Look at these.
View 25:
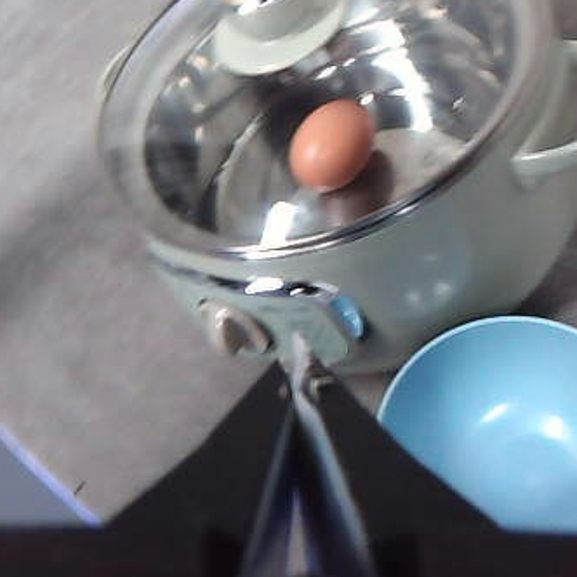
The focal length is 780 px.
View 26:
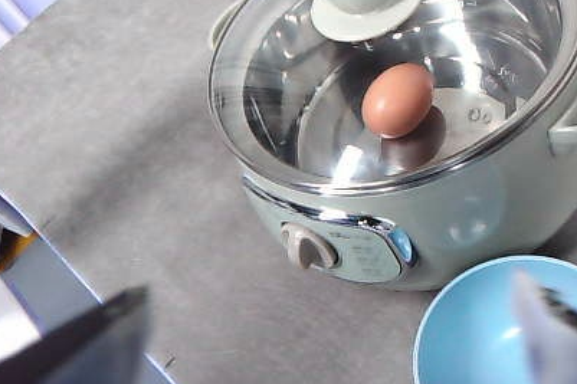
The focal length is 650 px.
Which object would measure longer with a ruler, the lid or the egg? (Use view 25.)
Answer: the lid
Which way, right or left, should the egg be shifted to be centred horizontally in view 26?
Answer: left
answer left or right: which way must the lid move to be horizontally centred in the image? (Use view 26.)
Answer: left
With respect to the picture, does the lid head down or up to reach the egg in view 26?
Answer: down
